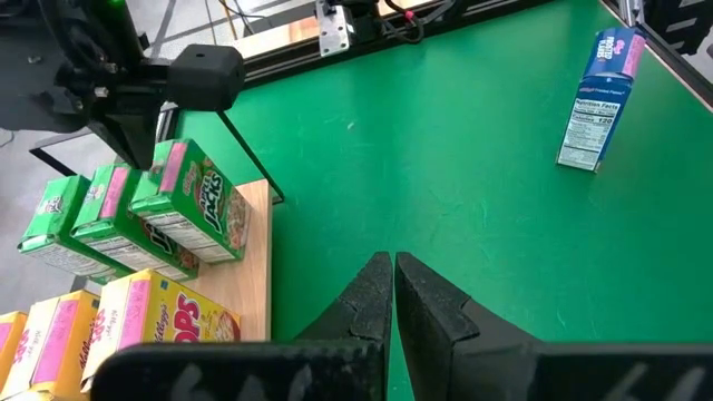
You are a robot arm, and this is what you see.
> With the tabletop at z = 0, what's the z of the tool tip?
The tips are 10.4 inches up.
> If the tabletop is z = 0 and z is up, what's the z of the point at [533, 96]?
Its height is 0.0 inches.
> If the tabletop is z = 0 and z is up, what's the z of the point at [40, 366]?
It's 6.6 inches up.
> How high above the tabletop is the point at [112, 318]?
It's 6.7 inches up.
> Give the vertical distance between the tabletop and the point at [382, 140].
Its height is 0.0 inches.
